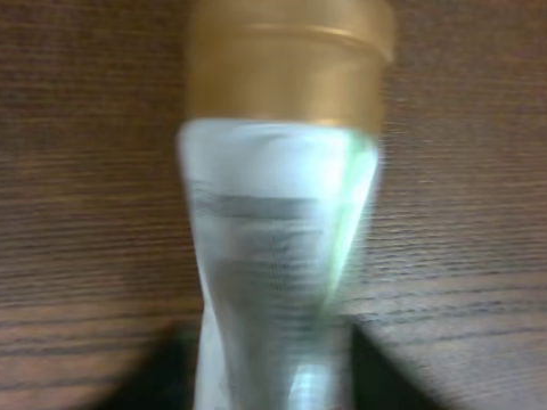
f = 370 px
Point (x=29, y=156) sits 104 mm from the camera.
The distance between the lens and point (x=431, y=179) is 139 mm.
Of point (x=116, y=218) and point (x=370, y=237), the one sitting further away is point (x=370, y=237).
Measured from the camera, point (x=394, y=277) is 141 mm away.
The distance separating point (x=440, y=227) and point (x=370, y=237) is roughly 30 mm.
